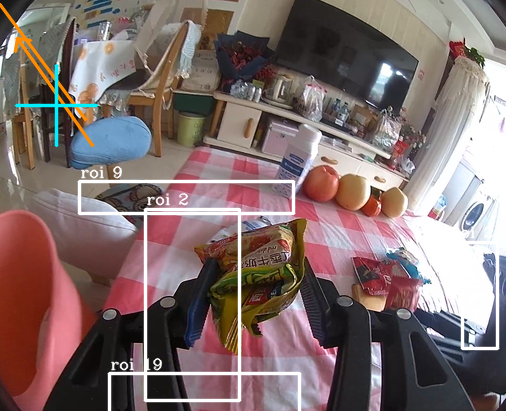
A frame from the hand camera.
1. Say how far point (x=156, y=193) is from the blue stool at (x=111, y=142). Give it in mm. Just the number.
211
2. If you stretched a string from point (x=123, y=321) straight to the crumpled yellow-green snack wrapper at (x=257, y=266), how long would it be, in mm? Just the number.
68
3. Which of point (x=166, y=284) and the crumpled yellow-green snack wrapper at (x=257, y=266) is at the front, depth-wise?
crumpled yellow-green snack wrapper at (x=257, y=266)
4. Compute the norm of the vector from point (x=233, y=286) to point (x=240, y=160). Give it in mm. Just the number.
398
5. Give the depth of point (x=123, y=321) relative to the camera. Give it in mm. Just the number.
62
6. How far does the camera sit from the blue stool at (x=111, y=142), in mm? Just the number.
453
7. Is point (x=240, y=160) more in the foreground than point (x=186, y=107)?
yes
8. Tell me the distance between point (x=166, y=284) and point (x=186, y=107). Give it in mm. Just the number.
1441
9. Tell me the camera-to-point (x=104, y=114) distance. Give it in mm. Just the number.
988
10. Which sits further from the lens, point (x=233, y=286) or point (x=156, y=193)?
point (x=156, y=193)
